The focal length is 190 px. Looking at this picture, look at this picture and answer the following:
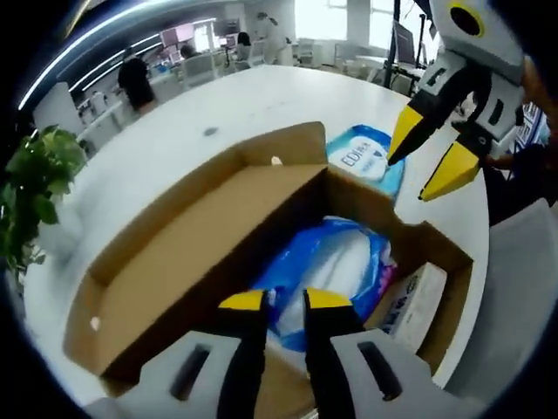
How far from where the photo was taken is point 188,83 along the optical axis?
1747 millimetres

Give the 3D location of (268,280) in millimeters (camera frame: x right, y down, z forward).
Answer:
(-12, 51, 121)

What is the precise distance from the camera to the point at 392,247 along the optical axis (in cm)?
14.2

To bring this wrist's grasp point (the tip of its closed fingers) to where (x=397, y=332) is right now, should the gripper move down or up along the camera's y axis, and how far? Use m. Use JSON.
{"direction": "down", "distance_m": 0.033}

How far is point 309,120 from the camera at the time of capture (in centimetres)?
36.9

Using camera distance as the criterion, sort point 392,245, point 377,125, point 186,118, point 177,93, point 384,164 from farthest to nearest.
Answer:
point 177,93 > point 186,118 > point 377,125 > point 384,164 > point 392,245

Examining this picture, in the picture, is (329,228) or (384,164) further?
(384,164)

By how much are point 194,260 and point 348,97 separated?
57.3cm

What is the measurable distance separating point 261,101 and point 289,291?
0.499m

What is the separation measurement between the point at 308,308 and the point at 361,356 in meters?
0.040

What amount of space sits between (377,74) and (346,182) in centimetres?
235.7

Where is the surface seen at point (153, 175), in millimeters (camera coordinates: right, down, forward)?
(-267, -67, 300)

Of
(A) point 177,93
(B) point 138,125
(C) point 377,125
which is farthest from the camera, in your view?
(A) point 177,93

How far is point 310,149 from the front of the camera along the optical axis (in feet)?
0.527

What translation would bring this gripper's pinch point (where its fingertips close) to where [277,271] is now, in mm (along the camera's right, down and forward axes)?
(-3, -6, 0)

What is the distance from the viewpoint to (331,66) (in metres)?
3.693

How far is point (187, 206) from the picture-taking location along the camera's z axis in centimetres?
21.9

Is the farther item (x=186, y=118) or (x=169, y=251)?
(x=186, y=118)

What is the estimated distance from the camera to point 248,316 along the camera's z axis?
0.073 m

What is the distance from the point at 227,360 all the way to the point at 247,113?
1.563 ft

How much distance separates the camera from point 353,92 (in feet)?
1.630

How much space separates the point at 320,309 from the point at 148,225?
8.73 inches

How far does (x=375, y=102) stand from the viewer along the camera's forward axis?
450 mm

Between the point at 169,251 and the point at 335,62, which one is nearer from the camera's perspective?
the point at 169,251

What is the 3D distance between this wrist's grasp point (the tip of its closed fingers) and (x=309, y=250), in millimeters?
29

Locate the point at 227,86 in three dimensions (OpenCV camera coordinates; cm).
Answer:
(-23.7, -49.5, 61.1)

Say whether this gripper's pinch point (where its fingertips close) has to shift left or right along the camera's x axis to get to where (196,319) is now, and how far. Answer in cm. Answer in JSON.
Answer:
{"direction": "left", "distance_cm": 6.2}
